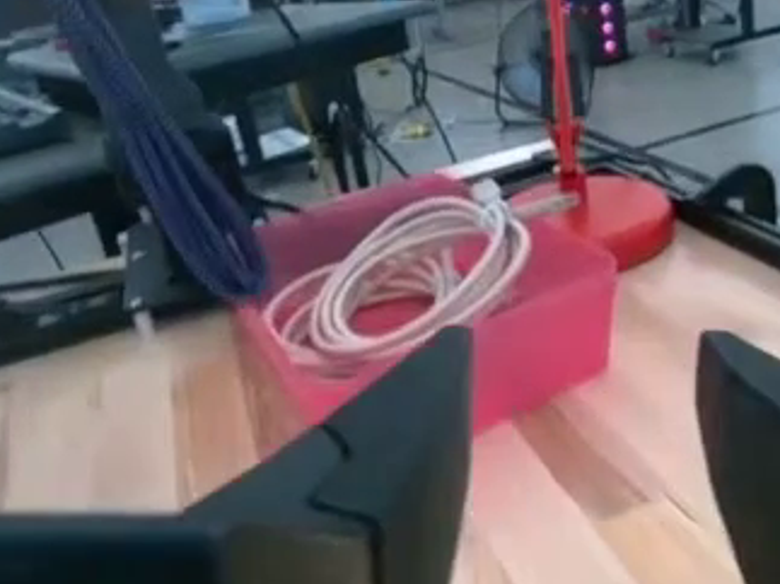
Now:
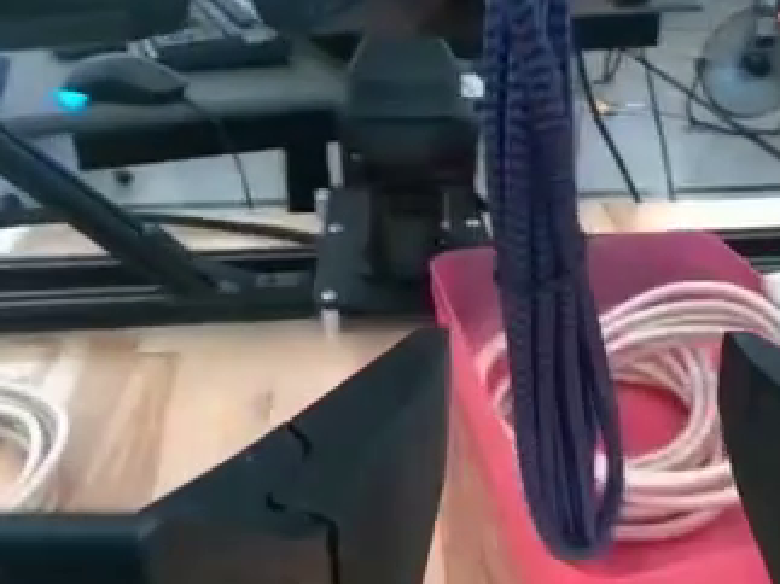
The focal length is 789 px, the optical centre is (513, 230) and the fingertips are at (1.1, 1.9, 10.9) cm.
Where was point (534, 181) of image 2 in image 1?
[98, 67]
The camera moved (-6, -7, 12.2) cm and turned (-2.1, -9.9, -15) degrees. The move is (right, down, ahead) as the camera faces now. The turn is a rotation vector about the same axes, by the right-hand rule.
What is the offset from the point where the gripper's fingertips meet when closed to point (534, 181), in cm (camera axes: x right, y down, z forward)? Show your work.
Same point in image 1: (98, 67)
Lens distortion: small
With the camera's turn undone = (98, 67) rotated by (2.1, 9.9, 15) degrees = (310, -31)
Disparity in x = 310 - 534 = -224 px
Pixels from centre = 310 - 513 = -203 px
Depth = (focal length * move right - pixels from centre * move ahead) / disparity = (789 * (-6) - (-203) * 12.2) / (-224) = (-4734 - (-2476.6)) / (-224) = -2257.4 / (-224) = 10.1 cm
Right of the camera = (x - centre x) * depth / focal length = (534 - 513) * 10.1 / 789 = 0.3 cm
Down from the camera = (y - centre y) * depth / focal length = (181 - 230) * 10.1 / 789 = -0.6 cm
Offset = (right, down, depth) - fingertips = (0.3, -0.6, 10.1) - (1.1, 1.9, 10.9) = (-0.8, -2.5, -0.8) cm
Is that point where the fingertips would close? no
